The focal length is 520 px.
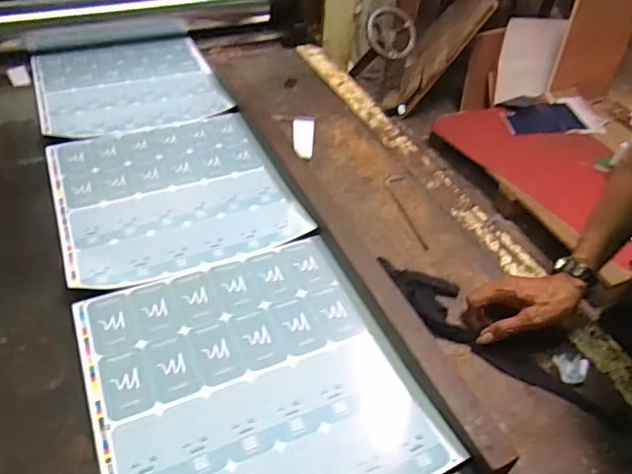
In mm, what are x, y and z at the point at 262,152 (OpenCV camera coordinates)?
(-98, -154, 961)

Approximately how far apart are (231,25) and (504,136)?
1.52 meters

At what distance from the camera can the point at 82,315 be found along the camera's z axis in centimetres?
67.4

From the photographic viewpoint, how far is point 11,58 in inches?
46.23

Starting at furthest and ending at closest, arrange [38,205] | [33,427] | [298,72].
[298,72]
[38,205]
[33,427]

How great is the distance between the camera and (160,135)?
98.8 centimetres

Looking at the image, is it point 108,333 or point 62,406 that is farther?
point 108,333

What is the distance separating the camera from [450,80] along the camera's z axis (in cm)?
261.0

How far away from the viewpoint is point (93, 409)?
1.904ft

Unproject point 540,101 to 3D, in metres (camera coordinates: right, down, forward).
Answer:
(1.138, -0.683, 2.649)

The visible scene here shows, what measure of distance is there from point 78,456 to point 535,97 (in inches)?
107.12

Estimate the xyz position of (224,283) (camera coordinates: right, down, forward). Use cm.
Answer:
(-12.8, 6.6, 72.4)

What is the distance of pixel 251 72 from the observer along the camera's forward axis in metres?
1.19

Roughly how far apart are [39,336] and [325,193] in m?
0.45

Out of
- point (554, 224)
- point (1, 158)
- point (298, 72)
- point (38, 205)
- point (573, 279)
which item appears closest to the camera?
point (573, 279)

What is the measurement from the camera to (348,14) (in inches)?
51.20

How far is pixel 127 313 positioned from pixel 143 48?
803 millimetres

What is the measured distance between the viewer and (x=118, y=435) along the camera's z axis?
0.56 meters

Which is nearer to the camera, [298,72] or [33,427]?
[33,427]

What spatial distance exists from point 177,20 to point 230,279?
85.4cm

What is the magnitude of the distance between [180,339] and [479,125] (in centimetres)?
209.5

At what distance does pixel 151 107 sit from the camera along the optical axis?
1056 mm

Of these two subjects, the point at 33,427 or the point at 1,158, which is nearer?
the point at 33,427
